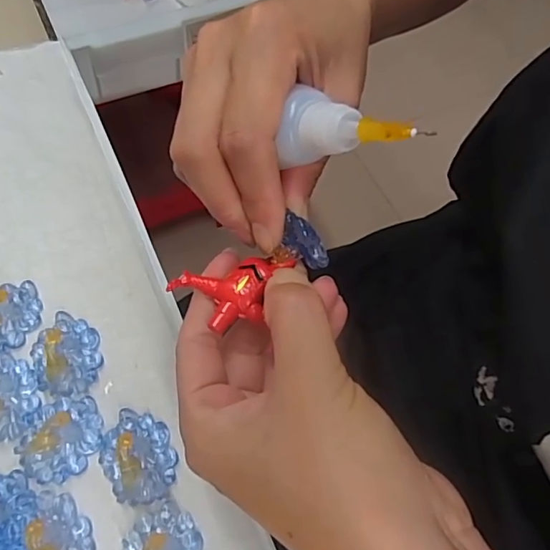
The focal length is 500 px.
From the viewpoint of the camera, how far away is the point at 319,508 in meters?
0.133

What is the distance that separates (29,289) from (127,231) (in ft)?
0.187

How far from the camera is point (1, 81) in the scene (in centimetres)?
27.5

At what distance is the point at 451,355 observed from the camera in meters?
0.271

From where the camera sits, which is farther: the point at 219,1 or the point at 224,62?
the point at 219,1

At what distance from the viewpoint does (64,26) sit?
62.3 cm

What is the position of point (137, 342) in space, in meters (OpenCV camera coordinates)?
(-0.066, 0.032, 0.226)

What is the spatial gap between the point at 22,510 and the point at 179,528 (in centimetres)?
6.3

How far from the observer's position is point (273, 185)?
169mm

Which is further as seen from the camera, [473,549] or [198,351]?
[198,351]

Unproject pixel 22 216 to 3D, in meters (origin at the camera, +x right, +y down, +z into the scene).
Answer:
(-0.134, -0.031, 0.243)

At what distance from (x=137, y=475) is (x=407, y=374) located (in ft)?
0.502

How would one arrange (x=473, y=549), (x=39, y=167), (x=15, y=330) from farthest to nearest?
(x=39, y=167), (x=15, y=330), (x=473, y=549)

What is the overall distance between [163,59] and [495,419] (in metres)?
0.474

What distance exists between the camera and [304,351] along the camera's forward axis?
0.149 metres

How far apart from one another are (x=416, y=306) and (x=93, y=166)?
19.6 centimetres

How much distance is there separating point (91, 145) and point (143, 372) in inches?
5.24

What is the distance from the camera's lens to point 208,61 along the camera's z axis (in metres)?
0.170

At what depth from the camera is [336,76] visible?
0.610 ft

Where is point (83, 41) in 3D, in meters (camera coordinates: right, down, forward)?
(-0.196, -0.235, 0.479)

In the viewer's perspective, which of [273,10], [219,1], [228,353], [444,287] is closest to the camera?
[273,10]

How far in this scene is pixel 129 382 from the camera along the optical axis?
219 mm
